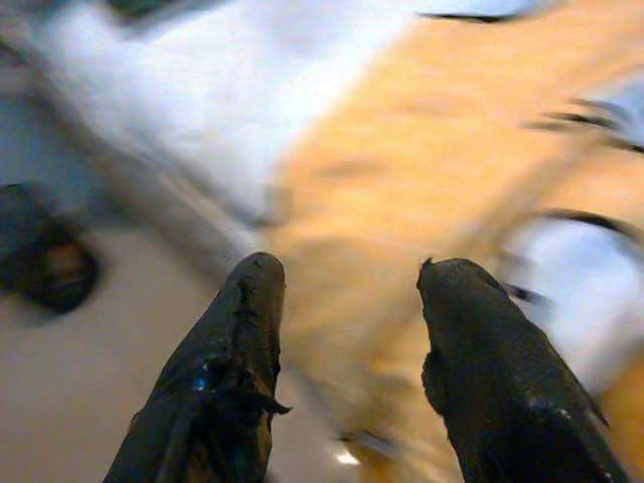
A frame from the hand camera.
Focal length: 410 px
Is the surface at column 574, row 64 further back in the scene than the surface at column 253, row 428?
Yes
Tell me how far into the scene the fabric at column 403, row 181 sits, measured from the camera. Answer in mm. No need to be exact. Reply in plain English.
I'd say 281 millimeters.
What's the depth to the surface at column 434, row 392 in mm? No need to be exact. Reply in plain English.
Roughly 91 millimeters.
Measure how far the surface at column 434, row 392 and the fabric at column 403, row 181 are from each other. Answer in mm. No need to be exact. Reply in plain English.
The distance is about 206 millimeters.
Who's closer to the camera, the surface at column 611, row 71 or the surface at column 189, row 135? Reply in plain English.
The surface at column 611, row 71 is closest.
From this vantage point, how far off is the surface at column 268, row 179 in mm? No need to be exact. Reply in plain English.
The surface at column 268, row 179 sits about 330 millimeters away.
Is the camera more than 210 millimeters away from the surface at column 312, row 141?
Yes
